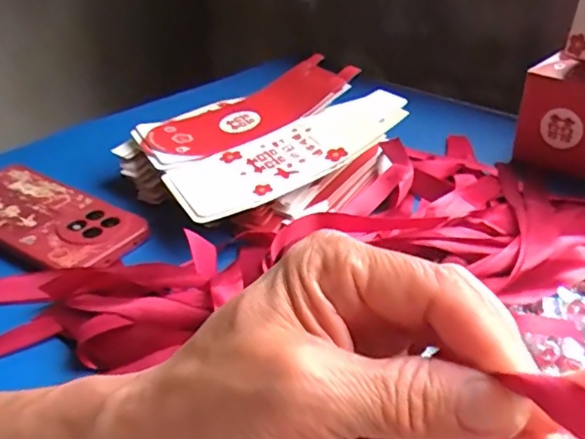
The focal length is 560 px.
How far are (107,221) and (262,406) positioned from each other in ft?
1.03

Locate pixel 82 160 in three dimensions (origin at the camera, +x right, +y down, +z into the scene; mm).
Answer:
(-211, -60, 567)

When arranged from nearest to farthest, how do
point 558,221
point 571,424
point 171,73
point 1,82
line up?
point 571,424
point 558,221
point 1,82
point 171,73

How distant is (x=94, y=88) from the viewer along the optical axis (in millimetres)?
1042

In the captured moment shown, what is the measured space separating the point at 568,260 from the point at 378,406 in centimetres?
27.3

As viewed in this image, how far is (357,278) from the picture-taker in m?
0.15

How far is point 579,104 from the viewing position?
0.46 m

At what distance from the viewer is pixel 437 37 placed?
69.0 cm

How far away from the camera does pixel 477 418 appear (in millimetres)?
130

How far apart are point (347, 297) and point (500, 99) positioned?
584 millimetres

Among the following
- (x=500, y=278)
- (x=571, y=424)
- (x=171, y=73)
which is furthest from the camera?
(x=171, y=73)

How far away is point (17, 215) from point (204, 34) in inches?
32.63

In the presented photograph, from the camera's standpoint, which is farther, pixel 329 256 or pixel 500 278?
pixel 500 278

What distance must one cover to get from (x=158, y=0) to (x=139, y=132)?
0.63m

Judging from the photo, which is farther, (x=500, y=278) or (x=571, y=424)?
(x=500, y=278)

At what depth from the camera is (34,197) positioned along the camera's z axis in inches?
17.49

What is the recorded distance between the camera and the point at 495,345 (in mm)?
136

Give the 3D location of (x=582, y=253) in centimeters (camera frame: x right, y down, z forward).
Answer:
(18.8, 2.2, 35.6)

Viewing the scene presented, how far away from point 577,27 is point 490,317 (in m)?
0.41

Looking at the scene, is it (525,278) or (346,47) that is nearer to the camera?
(525,278)

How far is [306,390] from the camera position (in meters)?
0.13

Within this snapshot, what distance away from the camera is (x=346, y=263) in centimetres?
15.3

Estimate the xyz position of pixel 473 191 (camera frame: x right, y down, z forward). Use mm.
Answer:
(143, -22, 436)
